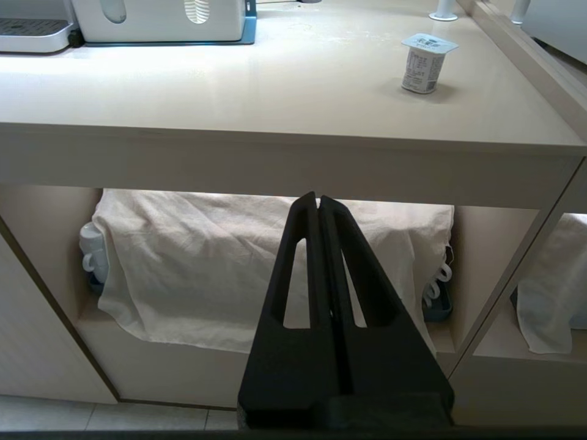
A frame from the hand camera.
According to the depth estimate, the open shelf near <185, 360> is 91.8 centimeters from the camera.
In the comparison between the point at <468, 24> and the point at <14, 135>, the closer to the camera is the point at <14, 135>.
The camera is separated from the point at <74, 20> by 69.8 centimeters.
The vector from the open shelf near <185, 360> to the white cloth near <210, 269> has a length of 25.4 centimeters.
